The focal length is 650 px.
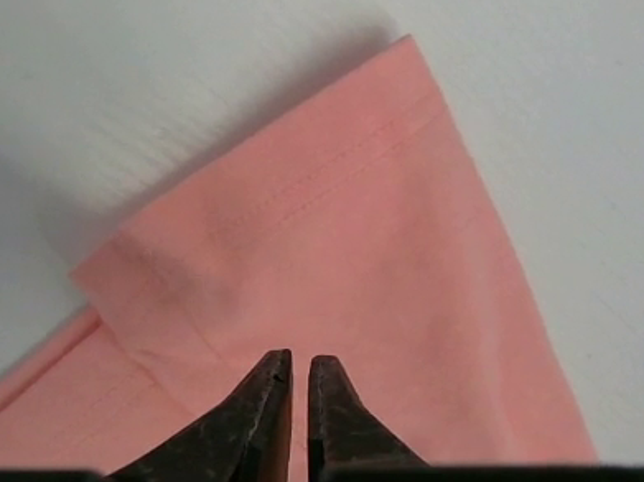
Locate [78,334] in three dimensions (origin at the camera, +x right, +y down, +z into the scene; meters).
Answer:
(-0.069, 0.027, 0.182)

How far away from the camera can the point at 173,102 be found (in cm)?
18.3

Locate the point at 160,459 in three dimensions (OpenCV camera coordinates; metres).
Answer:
(-0.021, 0.029, 0.083)

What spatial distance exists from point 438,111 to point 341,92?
0.034m

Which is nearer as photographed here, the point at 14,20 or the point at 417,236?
the point at 14,20

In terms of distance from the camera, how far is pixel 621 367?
266mm

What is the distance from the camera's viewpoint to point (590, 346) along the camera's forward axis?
257 mm

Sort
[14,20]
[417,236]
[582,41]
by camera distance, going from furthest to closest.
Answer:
[582,41] → [417,236] → [14,20]

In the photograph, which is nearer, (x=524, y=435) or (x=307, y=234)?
(x=307, y=234)

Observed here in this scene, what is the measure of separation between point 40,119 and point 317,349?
0.103m

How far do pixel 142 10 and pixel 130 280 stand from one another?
72 millimetres

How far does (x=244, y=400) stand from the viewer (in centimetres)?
11.0

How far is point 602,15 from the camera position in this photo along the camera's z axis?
23.3 cm

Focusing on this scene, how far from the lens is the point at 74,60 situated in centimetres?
17.2

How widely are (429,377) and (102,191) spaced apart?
12.1cm

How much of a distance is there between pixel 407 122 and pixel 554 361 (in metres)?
0.111

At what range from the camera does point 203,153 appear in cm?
18.8

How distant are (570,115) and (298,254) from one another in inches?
4.51

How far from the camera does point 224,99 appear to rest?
0.188m

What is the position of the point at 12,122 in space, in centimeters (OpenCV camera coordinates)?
(-8.0, -3.0, 16.9)

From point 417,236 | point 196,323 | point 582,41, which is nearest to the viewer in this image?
point 196,323

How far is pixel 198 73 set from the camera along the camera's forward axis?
0.606 feet
